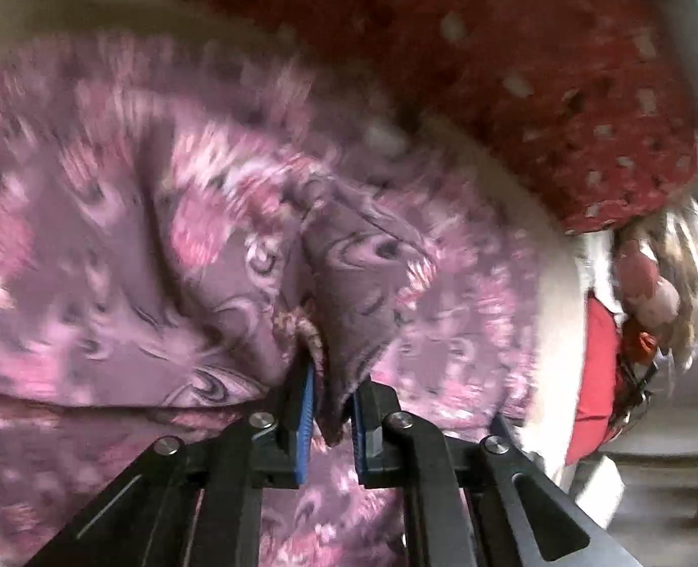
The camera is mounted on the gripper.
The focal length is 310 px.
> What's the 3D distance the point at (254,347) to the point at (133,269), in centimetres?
6.8 cm
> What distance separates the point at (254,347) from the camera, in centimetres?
13.1 cm
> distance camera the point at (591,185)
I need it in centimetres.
31.6 cm
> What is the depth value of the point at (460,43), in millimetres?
204 mm
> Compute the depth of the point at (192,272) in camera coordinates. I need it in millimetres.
125 mm
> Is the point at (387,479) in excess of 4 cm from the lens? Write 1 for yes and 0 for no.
1
